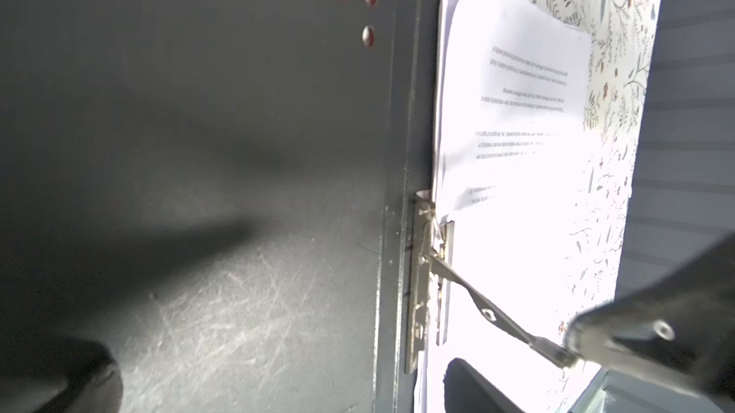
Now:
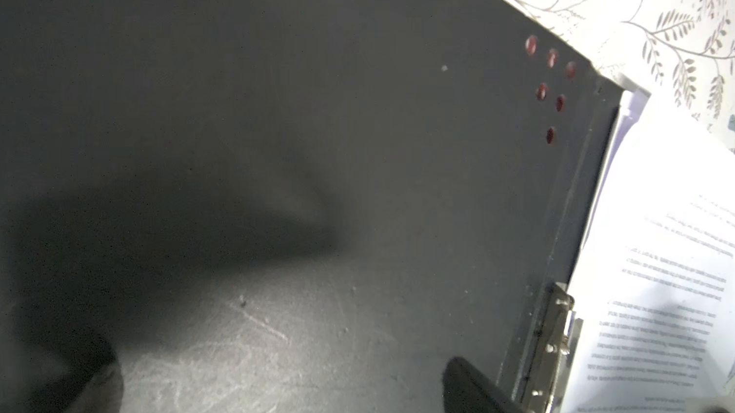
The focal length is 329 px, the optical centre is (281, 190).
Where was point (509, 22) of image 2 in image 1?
out of view
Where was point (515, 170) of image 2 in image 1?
[337, 89]
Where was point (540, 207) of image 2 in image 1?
[378, 122]
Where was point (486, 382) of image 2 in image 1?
on the gripper
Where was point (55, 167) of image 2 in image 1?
out of view
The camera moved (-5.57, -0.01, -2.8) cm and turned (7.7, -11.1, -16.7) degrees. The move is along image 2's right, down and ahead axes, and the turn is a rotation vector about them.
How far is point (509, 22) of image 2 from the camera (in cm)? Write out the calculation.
Same point in image 1: out of view, so can't triangulate
Depth ≈ 14.3 cm
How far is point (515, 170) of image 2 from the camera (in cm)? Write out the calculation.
Same point in image 1: (337, 89)
Lens distortion: small
Corrected for the turn = (337, 89) rotated by (-7.7, 11.1, 16.7) degrees = (424, 161)
Parallax in x = 424 - 515 = -91 px
Pixels from centre = 424 - 281 = 143 px
Depth = (focal length * move right - pixels from centre * move ahead) / parallax = (329 * (-5.57) - 143 * (-2.8)) / (-91) = (-1832.53 - (-400.4)) / (-91) = -1432.13 / (-91) = 15.7 cm
